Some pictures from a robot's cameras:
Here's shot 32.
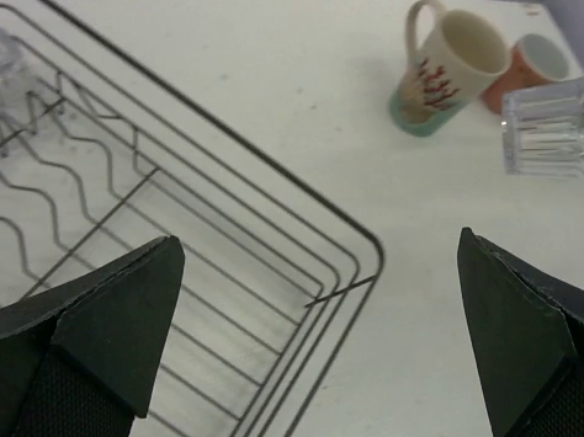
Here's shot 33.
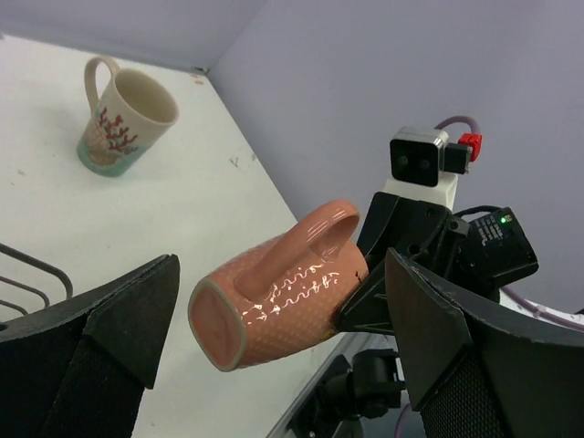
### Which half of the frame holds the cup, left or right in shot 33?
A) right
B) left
B

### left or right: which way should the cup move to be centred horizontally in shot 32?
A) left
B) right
A

